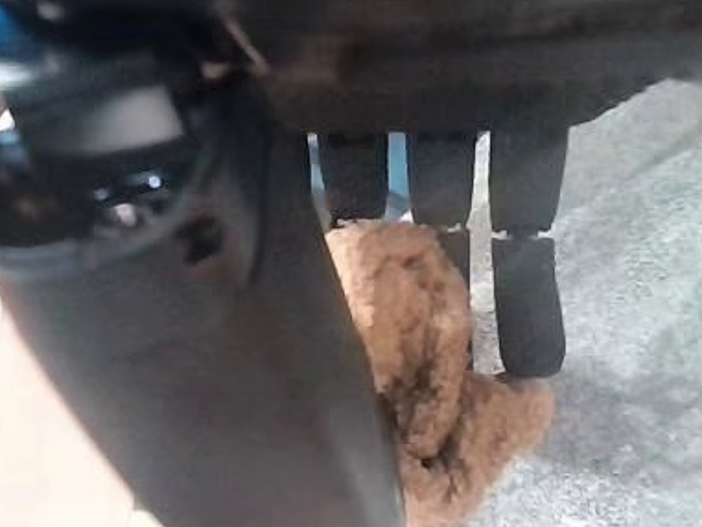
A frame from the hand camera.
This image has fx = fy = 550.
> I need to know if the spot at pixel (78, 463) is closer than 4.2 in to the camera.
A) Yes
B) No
B
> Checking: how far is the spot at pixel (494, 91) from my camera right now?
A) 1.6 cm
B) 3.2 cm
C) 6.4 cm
C
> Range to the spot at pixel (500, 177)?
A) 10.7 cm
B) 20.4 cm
A
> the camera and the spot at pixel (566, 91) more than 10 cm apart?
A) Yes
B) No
B
